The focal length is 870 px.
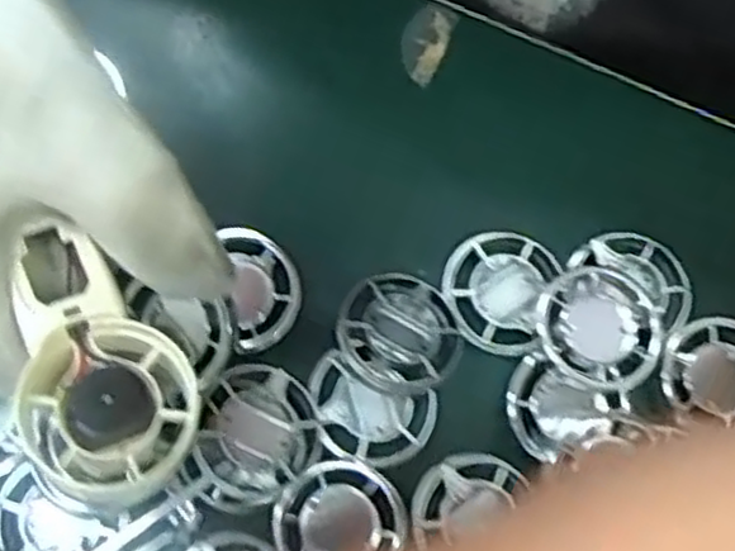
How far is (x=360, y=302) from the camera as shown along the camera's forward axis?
275 millimetres

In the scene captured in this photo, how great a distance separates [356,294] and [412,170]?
0.294 feet

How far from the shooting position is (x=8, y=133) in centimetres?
17.5

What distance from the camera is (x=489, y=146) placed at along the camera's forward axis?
34.7cm

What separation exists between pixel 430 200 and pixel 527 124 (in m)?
0.047

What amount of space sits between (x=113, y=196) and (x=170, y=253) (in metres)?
0.019

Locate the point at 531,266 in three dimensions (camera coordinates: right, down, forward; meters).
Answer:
(0.052, -0.003, 0.289)

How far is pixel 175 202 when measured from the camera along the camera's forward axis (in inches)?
7.65

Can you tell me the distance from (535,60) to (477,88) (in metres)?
0.024

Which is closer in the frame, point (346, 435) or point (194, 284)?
point (194, 284)

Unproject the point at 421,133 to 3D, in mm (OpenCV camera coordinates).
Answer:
(20, -57, 348)

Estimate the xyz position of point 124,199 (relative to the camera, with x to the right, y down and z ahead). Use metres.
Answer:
(-0.054, -0.017, 0.187)

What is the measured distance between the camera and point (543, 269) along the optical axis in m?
0.290

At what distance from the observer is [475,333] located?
11.12 inches

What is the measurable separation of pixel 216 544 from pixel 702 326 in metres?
0.168

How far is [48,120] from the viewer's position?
0.583ft

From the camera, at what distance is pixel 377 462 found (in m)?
0.270

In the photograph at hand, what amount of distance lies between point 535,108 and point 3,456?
22.9 cm

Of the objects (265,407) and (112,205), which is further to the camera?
(265,407)

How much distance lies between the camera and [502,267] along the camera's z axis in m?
0.289
